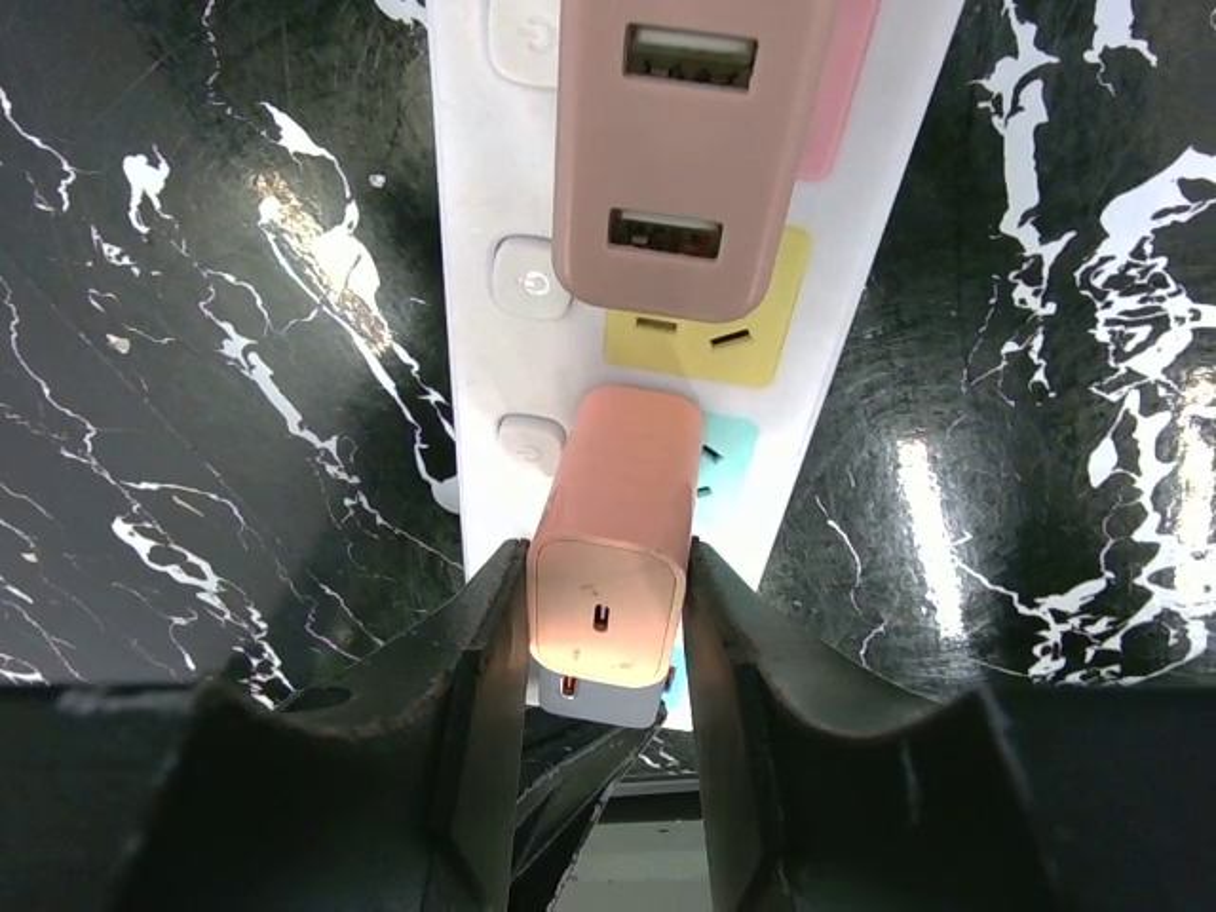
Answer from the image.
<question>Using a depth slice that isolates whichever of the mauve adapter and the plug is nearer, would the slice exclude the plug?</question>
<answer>yes</answer>
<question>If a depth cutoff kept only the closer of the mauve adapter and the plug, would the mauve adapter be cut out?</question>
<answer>no</answer>
